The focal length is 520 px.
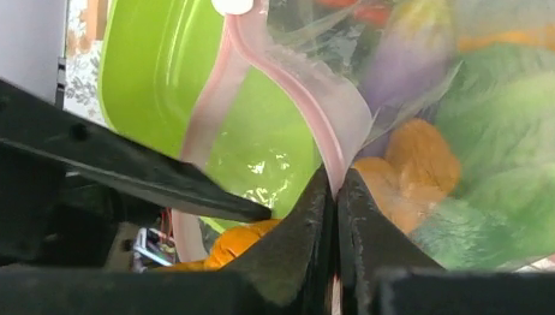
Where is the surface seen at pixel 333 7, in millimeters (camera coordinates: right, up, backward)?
(22, 59, -198)

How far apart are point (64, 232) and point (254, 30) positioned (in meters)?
0.128

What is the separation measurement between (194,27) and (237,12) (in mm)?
439

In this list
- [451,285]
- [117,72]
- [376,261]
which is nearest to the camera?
[451,285]

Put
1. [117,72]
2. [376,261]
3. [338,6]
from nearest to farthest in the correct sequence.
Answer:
[376,261], [338,6], [117,72]

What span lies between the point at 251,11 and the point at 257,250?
0.120 metres

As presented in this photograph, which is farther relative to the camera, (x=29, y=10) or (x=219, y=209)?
(x=29, y=10)

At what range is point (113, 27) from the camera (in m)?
0.583

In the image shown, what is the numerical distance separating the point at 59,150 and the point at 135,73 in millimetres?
433

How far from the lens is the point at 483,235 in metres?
0.211

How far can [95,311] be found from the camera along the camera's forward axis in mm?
35

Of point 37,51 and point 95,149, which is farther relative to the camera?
point 37,51

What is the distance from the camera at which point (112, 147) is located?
214 millimetres

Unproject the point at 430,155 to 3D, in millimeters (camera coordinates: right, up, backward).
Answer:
(61, 1, -202)

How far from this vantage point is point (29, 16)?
816 millimetres

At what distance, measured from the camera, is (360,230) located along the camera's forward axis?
97 millimetres

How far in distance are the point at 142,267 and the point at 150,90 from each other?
0.234 meters

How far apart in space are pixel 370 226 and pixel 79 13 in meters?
0.752

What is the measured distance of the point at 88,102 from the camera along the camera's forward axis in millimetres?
771

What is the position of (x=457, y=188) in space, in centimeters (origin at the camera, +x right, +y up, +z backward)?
(7.3, -1.2, -20.6)

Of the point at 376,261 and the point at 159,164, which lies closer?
the point at 376,261

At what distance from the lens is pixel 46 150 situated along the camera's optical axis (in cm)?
20.8

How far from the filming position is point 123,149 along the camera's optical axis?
0.215 meters
